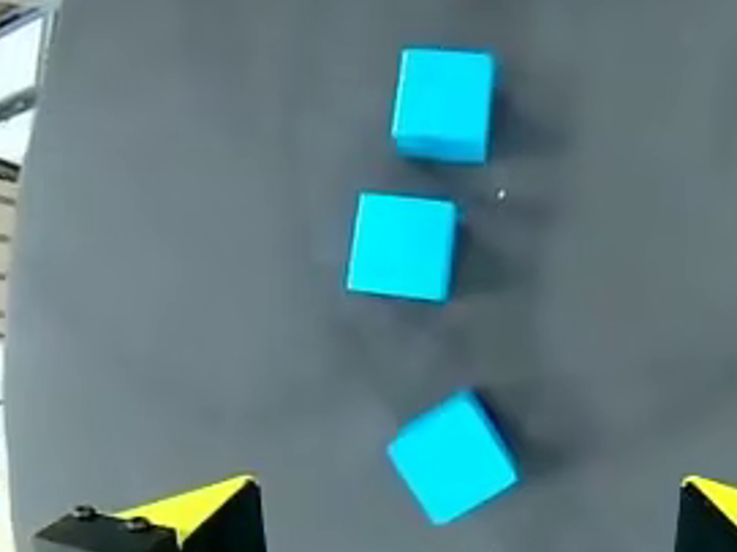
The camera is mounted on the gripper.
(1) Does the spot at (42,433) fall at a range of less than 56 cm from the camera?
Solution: yes
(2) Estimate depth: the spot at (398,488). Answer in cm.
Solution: Approximately 19.7 cm.
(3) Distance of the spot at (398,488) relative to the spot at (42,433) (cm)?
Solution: It comes to 16.7 cm.
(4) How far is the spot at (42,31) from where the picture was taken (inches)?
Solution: I'd estimate 29.5 in.
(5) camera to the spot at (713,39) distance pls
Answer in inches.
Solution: 7.3 in or so.
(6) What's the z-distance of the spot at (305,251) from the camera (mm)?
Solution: The camera is 209 mm from the spot at (305,251).
